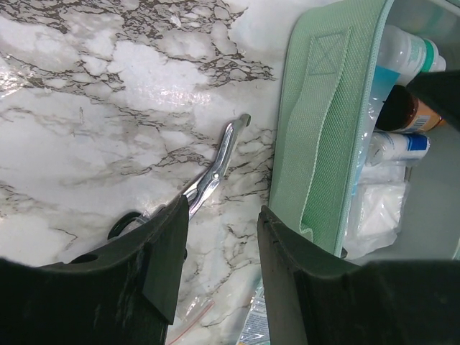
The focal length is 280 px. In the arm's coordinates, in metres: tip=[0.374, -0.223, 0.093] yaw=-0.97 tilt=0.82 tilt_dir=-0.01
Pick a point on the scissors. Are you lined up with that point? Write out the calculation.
Scissors: pixel (198, 192)
Going straight down, the gripper lands at: (170, 181)
Error right in the image ≈ 0.022 m
Error up in the image ≈ -0.012 m
Image right, in the arm's axes = (cos(yaw), sin(yaw)) = (cos(-0.97), sin(-0.97)) = (0.565, -0.825)
Image up, in the arm's axes = (-sin(yaw), cos(yaw)) = (0.825, 0.565)
Move = error right × image right + error up × image up = 0.022 × (0.565, -0.825) + (-0.012) × (0.825, 0.565) = (0.003, -0.025) m
New position = tip + move = (0.374, -0.223) + (0.003, -0.025) = (0.377, -0.248) m
Distance to move = √(0.003² + (-0.025)²) = 0.025 m
Lined up (within 0.02 m)? 0.025 ≥ 0.02, so no
